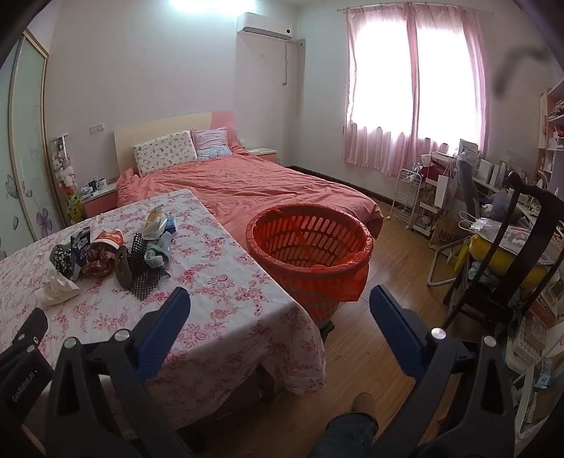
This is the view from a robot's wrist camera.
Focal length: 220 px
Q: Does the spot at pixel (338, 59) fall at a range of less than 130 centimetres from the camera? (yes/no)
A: No
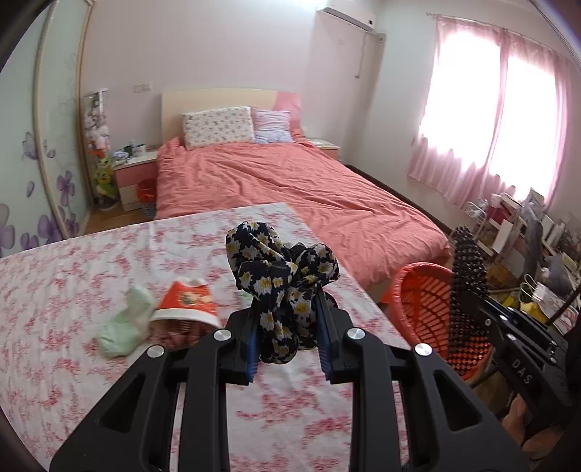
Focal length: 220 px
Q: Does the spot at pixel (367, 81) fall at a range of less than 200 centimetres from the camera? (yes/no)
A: No
